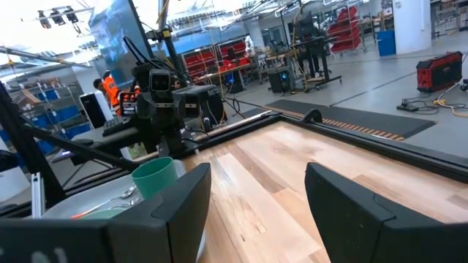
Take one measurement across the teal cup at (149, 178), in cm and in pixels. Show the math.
Actual span ≈ 7.6 cm
Edge pixels: (136, 187), (174, 164)
Apparent span = √((174 - 136)² + (187 - 164)²) = 44 px
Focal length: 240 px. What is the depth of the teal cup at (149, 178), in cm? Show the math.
Depth = focal length × actual span / apparent span = 240 × 7.6 / 44 = 41.5 cm
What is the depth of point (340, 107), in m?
3.934
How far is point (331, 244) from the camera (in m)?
0.082
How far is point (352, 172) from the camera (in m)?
0.436
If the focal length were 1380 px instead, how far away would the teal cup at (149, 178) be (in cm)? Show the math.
Depth = focal length × actual span / apparent span = 1380 × 7.6 / 44 = 238.4 cm
